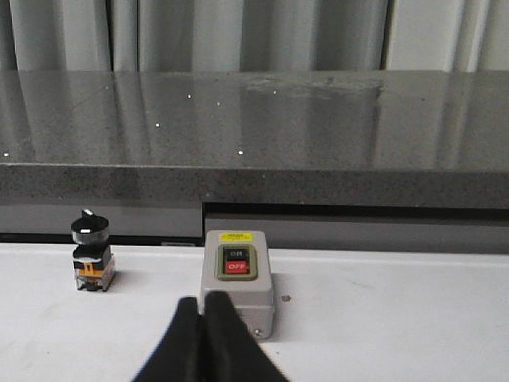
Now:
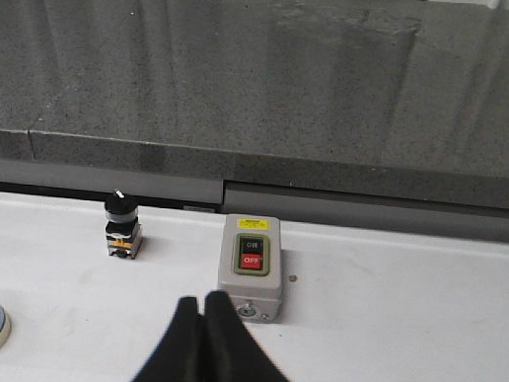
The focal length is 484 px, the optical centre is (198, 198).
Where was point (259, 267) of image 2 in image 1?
[246, 272]
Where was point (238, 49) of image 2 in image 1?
[210, 104]
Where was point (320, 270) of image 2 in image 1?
[316, 289]
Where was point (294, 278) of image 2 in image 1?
[287, 298]
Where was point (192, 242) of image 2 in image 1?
[172, 272]
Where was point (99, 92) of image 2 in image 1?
[69, 135]
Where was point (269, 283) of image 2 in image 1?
[259, 287]
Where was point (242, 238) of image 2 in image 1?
[225, 248]
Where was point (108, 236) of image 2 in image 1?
[75, 263]
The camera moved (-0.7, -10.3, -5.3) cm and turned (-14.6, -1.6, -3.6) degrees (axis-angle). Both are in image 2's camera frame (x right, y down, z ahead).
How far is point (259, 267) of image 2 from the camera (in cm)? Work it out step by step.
Match in image 1: (246, 272)
Lens distortion: small
With the camera's turn undone = (246, 272) rotated by (14.6, 1.6, 3.6) degrees = (259, 151)
Shift in y = 151 − 267 = -116 px
Pixels from centre = 151 − 198 = -47 px
Depth = (focal length × move down − pixels from centre × move ahead) / shift = (484 × (-10.3) − (-47) × (-5.3)) / (-116) = (-4985.2 − 249.1) / (-116) = -5234.3 / (-116) = 45.1 cm
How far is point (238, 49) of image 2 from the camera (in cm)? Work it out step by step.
Match in image 1: (210, 104)
Lens distortion: small
With the camera's turn undone = (210, 104) rotated by (14.6, 1.6, 3.6) degrees = (236, -32)
Shift in y = -32 − 49 = -81 px
Pixels from centre = -32 − 198 = -230 px
Depth = (focal length × move down − pixels from centre × move ahead) / shift = (484 × (-10.3) − (-230) × (-5.3)) / (-81) = (-4985.2 − 1219) / (-81) = -6204.2 / (-81) = 76.6 cm
